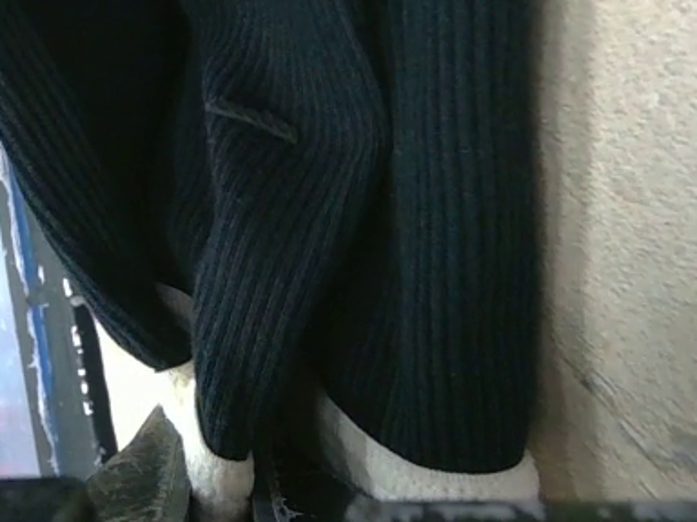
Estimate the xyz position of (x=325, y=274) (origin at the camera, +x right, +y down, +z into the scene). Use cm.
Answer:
(-0.3, 0.2, 9.7)

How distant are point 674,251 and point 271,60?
0.053 meters

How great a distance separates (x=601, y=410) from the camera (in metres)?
0.088

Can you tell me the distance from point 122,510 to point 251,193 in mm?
41

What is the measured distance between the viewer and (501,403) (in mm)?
94

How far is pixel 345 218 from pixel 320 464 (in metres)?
0.035

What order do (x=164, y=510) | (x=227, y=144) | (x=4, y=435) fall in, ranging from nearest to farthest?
(x=164, y=510) < (x=227, y=144) < (x=4, y=435)

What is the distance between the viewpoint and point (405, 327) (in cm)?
9.5

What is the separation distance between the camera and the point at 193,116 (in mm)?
115

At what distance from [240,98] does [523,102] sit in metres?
0.038

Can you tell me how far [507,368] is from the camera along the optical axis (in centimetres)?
9.3

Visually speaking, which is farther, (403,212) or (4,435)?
(4,435)

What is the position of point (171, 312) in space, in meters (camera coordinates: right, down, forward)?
(-0.027, 0.008, 0.117)

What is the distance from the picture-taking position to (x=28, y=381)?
0.378 metres

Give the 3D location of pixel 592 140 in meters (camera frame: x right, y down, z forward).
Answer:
(0.024, -0.012, 0.083)

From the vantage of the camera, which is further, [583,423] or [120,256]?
[120,256]

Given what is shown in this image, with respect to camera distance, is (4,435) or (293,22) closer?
(293,22)

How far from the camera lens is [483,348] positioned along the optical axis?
3.63 inches

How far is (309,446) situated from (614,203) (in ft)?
0.173

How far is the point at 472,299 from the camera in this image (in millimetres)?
91

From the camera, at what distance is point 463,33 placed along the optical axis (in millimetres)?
85

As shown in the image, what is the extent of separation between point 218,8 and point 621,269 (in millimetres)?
62

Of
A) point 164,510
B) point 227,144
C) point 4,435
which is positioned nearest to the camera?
point 164,510
